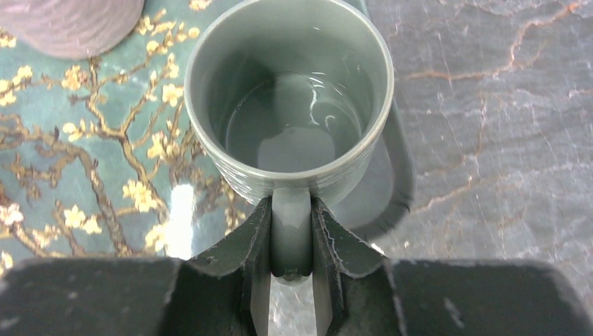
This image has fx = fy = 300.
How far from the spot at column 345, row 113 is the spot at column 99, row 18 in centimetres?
About 19.2 centimeters

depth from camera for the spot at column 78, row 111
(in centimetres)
About 21.9 centimeters

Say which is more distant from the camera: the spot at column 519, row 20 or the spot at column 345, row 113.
The spot at column 519, row 20

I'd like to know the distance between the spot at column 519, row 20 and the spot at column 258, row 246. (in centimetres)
About 26.7 centimeters

